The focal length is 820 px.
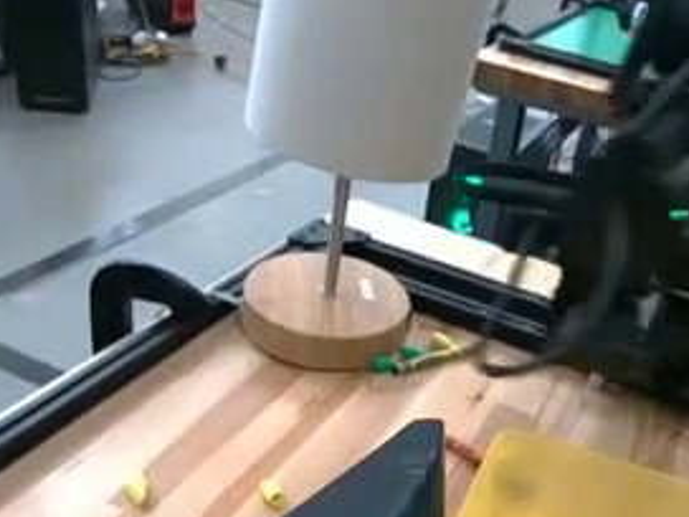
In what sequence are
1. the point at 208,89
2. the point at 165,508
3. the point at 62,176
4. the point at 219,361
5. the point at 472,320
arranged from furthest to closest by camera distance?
the point at 208,89 > the point at 62,176 > the point at 472,320 > the point at 219,361 > the point at 165,508

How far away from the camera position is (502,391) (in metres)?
0.669

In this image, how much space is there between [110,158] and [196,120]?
0.562 metres

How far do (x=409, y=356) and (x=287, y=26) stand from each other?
28.5 centimetres

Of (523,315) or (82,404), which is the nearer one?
(82,404)

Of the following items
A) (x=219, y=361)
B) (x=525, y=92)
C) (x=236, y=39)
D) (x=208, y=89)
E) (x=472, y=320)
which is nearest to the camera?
(x=219, y=361)

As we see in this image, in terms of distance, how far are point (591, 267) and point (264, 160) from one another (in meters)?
3.038

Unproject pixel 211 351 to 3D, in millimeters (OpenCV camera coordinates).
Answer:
(-103, 76, 693)

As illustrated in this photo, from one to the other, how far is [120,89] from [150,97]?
0.156m

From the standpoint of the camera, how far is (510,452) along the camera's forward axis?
1.722 feet

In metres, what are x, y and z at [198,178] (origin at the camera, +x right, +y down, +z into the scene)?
(-0.514, -0.287, 3.232)

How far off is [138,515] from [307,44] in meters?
0.315

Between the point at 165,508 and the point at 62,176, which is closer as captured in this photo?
the point at 165,508

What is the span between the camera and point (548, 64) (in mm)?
1769

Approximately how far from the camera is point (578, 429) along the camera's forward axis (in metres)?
0.628

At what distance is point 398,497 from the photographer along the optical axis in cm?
7.8

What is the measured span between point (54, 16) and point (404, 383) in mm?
3248

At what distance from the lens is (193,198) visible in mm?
3068

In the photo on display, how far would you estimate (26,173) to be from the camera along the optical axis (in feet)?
10.240

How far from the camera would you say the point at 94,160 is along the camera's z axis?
10.745 ft

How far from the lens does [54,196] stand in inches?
117.33

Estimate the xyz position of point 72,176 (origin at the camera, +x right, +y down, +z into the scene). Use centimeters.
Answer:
(-92.3, -27.8, 313.9)
